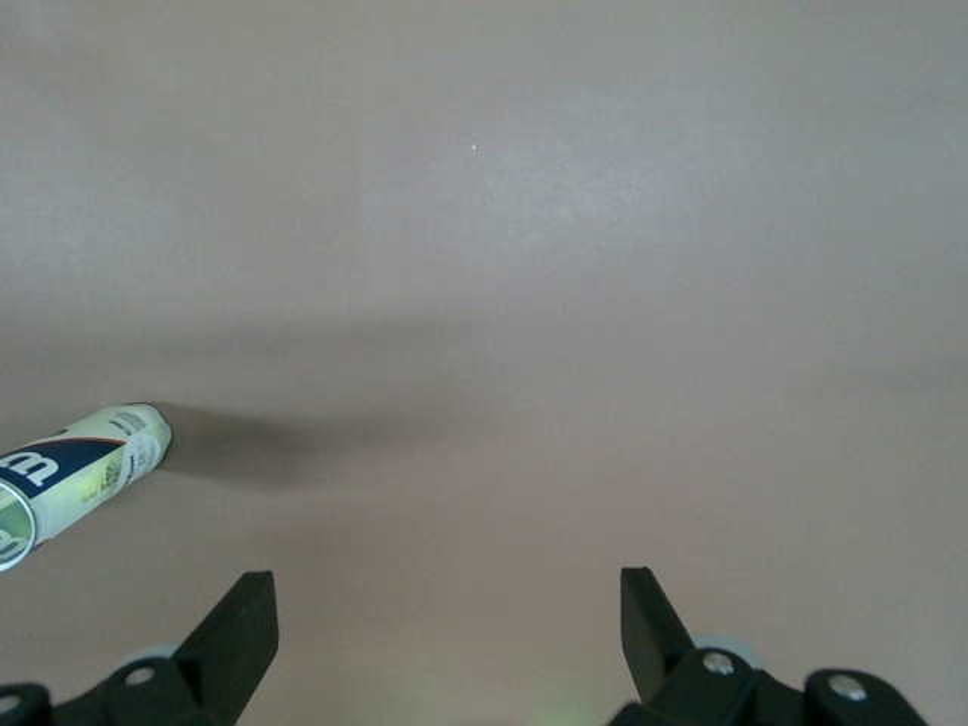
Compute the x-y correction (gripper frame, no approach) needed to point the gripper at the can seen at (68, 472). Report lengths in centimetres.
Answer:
31.7 left, 5.9 down
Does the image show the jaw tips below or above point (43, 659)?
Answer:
above
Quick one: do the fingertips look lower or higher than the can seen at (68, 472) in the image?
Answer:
lower
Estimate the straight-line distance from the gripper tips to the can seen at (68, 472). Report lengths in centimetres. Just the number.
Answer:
43.5
